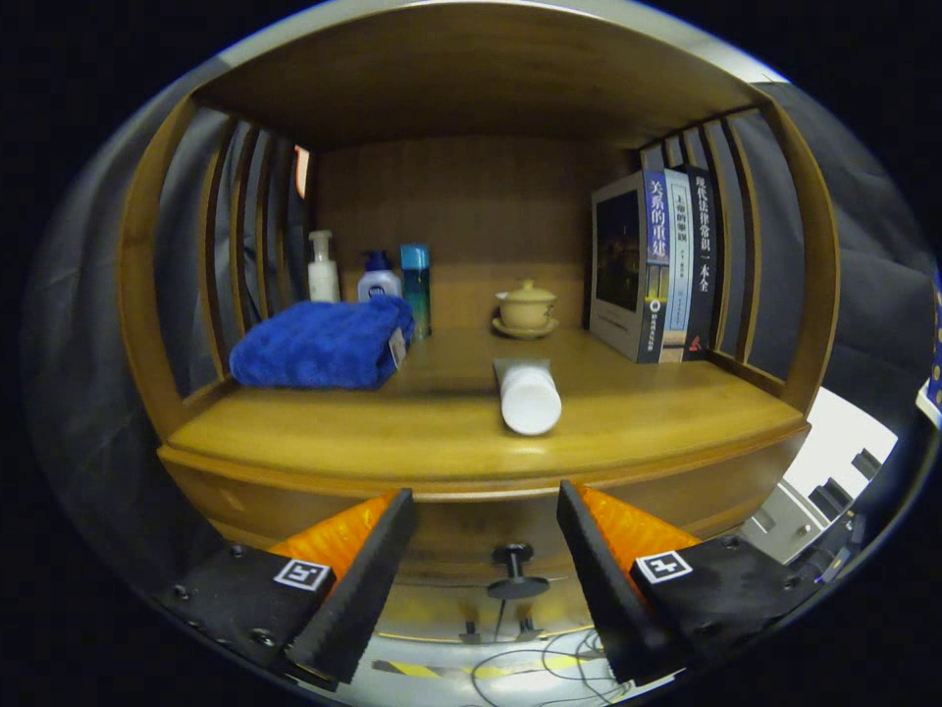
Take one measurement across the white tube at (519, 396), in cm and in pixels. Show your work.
Physical size ~ 3.5 cm
Opposite edges: (499, 400), (557, 391)
Apparent size = sqrt((557 - 499)**2 + (400 - 391)**2) = 59 px
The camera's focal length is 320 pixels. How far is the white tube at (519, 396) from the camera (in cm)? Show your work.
Depth = focal length * physical size / apparent size = 320 * 3.5 / 59 = 19.0 cm
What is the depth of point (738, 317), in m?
0.272
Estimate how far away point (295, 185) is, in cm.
34.0
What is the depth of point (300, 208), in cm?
36.7
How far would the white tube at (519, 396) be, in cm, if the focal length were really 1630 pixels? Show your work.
Depth = focal length * physical size / apparent size = 1630 * 3.5 / 59 = 96.7 cm
